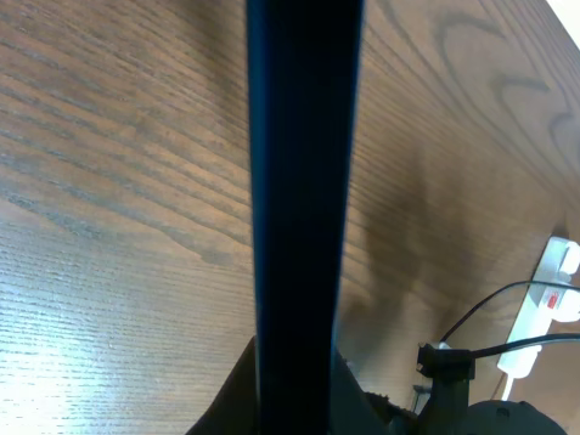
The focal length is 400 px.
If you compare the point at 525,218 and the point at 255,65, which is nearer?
the point at 255,65

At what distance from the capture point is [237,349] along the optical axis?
0.312 m

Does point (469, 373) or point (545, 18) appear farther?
point (545, 18)

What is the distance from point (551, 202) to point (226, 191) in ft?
1.533

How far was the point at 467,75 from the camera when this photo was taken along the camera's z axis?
372mm

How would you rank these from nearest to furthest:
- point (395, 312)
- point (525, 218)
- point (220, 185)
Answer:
point (220, 185)
point (395, 312)
point (525, 218)

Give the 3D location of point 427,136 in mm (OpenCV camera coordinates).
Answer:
(127, -75, 364)

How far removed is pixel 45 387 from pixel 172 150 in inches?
6.53

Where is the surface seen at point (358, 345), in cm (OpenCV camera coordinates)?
(6.7, 12.6, 38.8)

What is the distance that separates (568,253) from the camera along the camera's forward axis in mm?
523

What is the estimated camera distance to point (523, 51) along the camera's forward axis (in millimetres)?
408

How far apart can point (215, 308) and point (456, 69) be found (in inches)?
11.81

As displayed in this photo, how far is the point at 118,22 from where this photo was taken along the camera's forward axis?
0.701 ft

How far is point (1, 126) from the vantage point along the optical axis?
0.199 meters

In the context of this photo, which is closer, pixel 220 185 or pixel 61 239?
pixel 61 239

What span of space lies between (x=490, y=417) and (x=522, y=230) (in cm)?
35.0

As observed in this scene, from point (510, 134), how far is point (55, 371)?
47.2 centimetres

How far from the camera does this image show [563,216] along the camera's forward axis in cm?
55.4

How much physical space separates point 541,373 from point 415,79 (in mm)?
591

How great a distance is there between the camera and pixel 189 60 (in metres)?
0.238

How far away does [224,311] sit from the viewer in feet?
0.975

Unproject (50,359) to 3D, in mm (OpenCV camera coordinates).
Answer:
(-146, 86, 240)

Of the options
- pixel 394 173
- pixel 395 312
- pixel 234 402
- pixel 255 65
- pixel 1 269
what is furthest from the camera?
pixel 395 312
